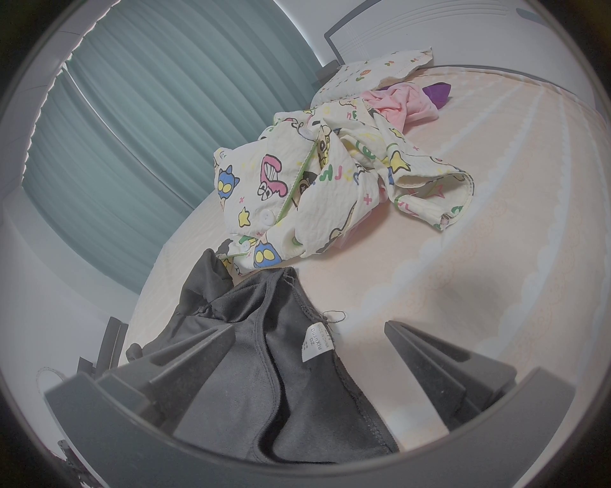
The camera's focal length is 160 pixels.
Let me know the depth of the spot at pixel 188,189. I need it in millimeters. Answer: 1244 millimeters
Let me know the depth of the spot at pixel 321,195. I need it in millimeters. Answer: 113 millimeters
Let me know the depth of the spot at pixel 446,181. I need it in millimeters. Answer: 123 millimeters
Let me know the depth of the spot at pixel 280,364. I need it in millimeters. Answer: 112 millimeters
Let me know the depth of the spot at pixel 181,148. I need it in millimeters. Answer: 1031 millimeters
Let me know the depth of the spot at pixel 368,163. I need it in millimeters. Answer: 145 millimeters
